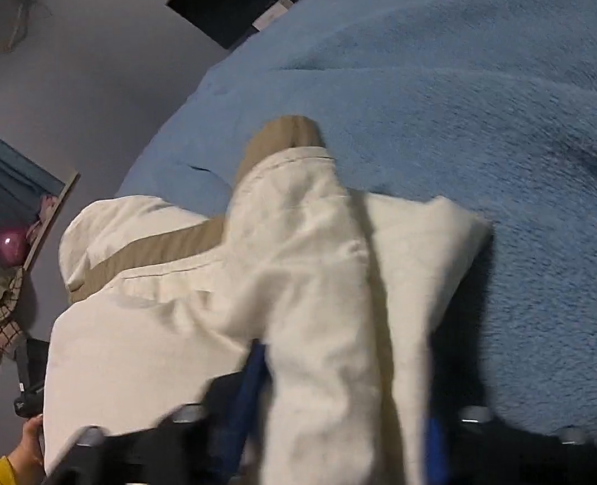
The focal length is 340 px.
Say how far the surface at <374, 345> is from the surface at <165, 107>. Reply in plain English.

About 239.7 cm apart.

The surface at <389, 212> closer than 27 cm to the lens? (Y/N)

Y

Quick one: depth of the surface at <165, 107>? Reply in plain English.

That's 209.6 cm.

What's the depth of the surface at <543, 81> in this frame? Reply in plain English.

That's 10.3 cm.

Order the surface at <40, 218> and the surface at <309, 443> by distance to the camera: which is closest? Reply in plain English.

The surface at <309, 443> is closer.

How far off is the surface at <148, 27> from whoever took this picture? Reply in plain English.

Roughly 156.0 cm.

